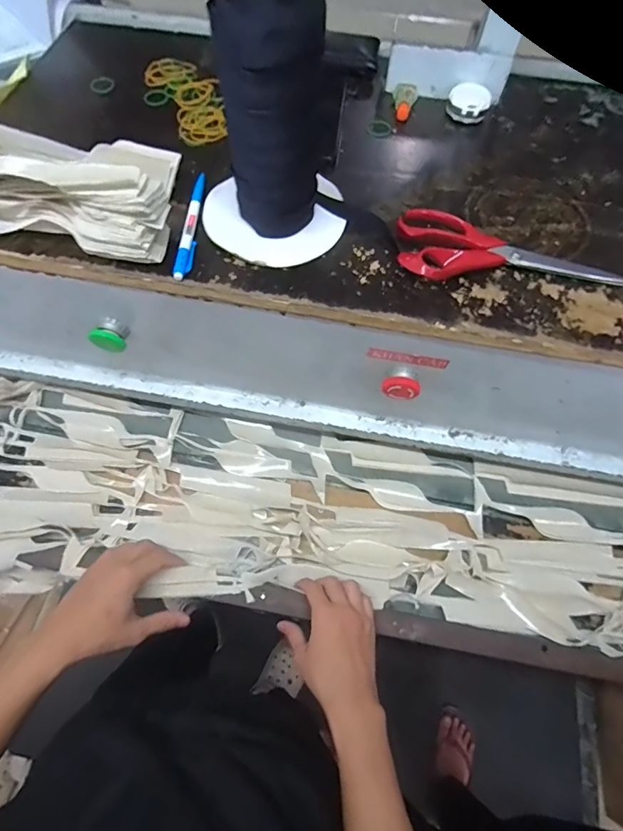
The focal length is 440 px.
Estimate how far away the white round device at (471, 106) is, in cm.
49.8
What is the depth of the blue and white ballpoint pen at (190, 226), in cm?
41.2
